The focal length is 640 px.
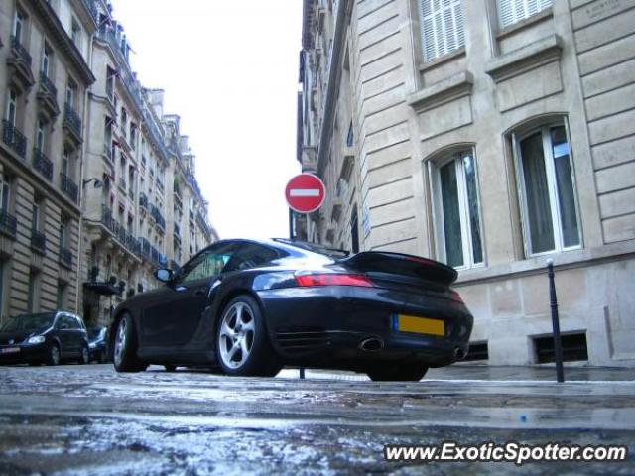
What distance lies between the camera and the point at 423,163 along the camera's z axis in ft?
38.9

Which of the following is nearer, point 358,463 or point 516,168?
point 358,463

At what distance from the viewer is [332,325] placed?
4785 mm

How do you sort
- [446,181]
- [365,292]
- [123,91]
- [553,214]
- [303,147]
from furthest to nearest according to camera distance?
[123,91], [303,147], [446,181], [553,214], [365,292]

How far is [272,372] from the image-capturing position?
16.9ft

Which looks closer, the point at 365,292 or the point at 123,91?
the point at 365,292

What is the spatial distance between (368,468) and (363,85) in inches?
498

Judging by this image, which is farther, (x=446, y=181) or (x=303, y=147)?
(x=303, y=147)

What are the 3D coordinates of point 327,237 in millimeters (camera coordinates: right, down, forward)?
(439, -21, 27062)

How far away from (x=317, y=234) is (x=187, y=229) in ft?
123

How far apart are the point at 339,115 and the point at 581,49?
11.3m

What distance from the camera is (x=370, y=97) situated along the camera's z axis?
13.1 meters

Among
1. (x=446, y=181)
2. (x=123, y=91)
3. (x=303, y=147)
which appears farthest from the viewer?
(x=123, y=91)

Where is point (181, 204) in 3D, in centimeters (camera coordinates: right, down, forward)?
(-1416, -345, 6662)

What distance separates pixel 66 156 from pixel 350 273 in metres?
30.1

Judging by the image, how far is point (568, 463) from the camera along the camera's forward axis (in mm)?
1206

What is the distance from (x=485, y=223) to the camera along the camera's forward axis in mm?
10688

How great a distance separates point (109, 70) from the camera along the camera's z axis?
129ft

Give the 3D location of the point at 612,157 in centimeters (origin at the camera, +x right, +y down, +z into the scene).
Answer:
(427, -117, 929)

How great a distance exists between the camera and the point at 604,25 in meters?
9.67

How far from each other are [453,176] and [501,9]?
3086mm

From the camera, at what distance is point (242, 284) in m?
5.32

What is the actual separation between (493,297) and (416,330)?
218 inches
